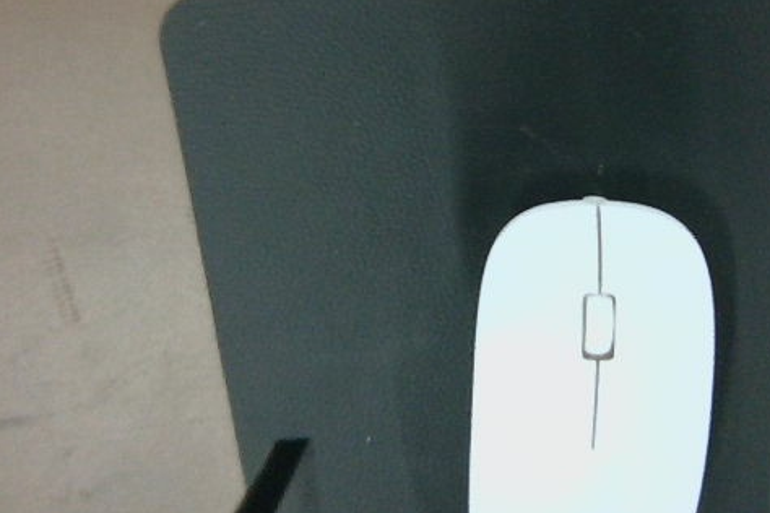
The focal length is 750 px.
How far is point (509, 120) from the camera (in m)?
0.18
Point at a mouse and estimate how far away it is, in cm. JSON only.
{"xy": [595, 341], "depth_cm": 17.5}
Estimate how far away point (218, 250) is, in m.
0.19
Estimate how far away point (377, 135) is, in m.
0.18
